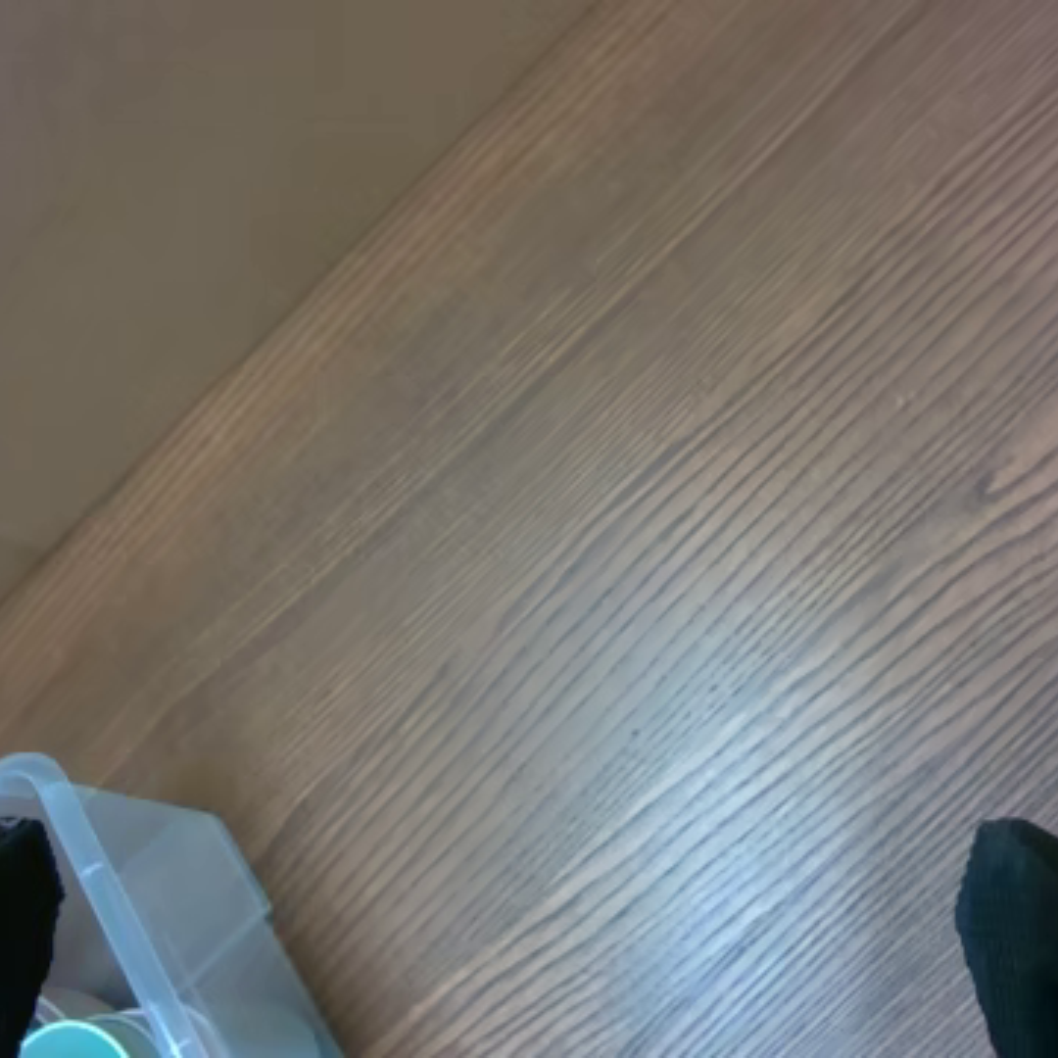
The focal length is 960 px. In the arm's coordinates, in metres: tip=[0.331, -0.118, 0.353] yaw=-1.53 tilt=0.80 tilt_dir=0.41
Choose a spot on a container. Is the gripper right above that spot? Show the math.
Container: pixel (166, 944)
Spot straight below the gripper: (784, 841)
Offset right in the image ≈ -0.238 m
Offset up in the image ≈ -0.042 m
Image right, in the arm's axes = (cos(yaw), sin(yaw)) = (cos(-1.53), sin(-1.53)) = (0.041, -0.999)
Image up, in the arm's axes = (-sin(yaw), cos(yaw)) = (0.999, 0.041)
Move = offset right × image right + offset up × image up = -0.238 × (0.041, -0.999) + (-0.042) × (0.999, 0.041) = (-0.052, 0.236) m
Target = tip + move = (0.331, -0.118) + (-0.052, 0.236) = (0.279, 0.118) m
Length of the move = √((-0.052)² + 0.236²) = 0.242 m
Lined up (within 0.02 m)? 0.242 ≥ 0.02, so no
